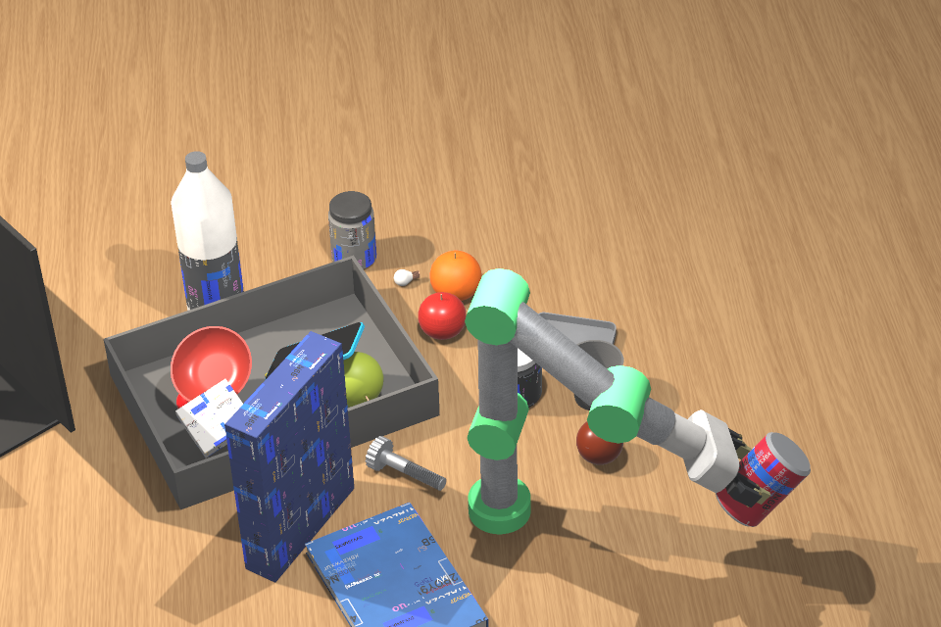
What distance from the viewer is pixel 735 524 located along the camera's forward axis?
2.87 metres

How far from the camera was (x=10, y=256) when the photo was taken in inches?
105.12

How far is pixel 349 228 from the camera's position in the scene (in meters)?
3.20

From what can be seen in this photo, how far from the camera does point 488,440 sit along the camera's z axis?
9.008 ft

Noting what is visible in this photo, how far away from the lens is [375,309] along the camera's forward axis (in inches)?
123.61

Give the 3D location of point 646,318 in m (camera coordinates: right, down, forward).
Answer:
(0.267, 0.008, 3.172)

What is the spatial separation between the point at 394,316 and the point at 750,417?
540mm

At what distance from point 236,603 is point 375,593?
18.8 cm

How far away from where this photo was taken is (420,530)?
9.338 ft

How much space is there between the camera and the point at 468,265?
10.390 ft

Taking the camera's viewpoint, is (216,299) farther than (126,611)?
Yes

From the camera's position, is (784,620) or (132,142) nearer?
(784,620)

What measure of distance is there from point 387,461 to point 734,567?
0.50 m

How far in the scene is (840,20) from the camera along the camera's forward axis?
373.0 cm

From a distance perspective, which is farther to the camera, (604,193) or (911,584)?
(604,193)

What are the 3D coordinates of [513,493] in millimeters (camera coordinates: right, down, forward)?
(58, 245, 2841)

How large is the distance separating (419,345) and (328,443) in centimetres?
37.5
